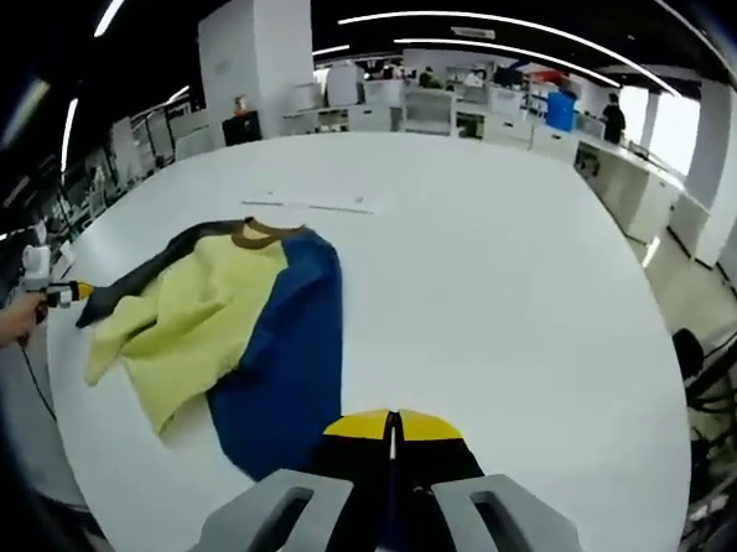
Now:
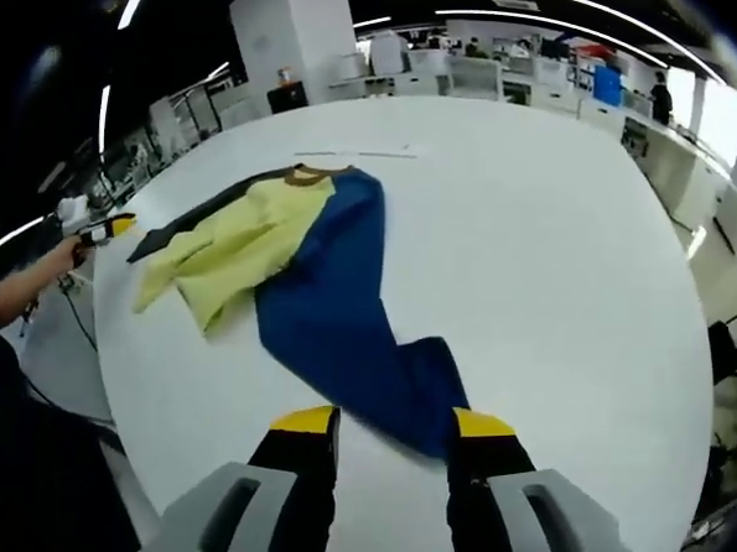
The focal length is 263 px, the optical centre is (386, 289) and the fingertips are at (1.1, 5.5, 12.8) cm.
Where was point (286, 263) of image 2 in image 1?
[236, 365]
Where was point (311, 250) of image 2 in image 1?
[262, 345]
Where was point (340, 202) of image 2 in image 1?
[292, 279]
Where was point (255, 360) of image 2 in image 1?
[216, 470]
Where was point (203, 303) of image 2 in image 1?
[154, 404]
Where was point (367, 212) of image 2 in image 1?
[322, 288]
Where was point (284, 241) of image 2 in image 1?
[232, 338]
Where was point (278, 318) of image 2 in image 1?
[235, 426]
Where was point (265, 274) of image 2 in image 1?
[216, 376]
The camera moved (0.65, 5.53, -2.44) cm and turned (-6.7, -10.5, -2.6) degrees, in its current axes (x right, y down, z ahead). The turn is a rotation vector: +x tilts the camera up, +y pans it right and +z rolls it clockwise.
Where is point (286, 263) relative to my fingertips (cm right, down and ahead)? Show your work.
Same point in image 1: (236, 365)
Lens distortion: too large to triangulate
Depth by eye ≈ 23.2 cm
Right of the camera ≈ -9.3 cm
Down from the camera ≈ -2.4 cm
From the fingertips = (right, down, depth) - fingertips = (-9.3, -2.4, 23.2) - (1.1, 5.5, 12.8) = (-10.4, -7.9, 10.4) cm
Between the fingers? no
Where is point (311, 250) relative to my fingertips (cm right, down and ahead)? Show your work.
Same point in image 1: (262, 345)
Lens distortion: too large to triangulate
Depth by eye ≈ 24.1 cm
Right of the camera ≈ -7.1 cm
Down from the camera ≈ -3.7 cm
From the fingertips = (right, down, depth) - fingertips = (-7.1, -3.7, 24.1) - (1.1, 5.5, 12.8) = (-8.2, -9.2, 11.3) cm
Between the fingers? no
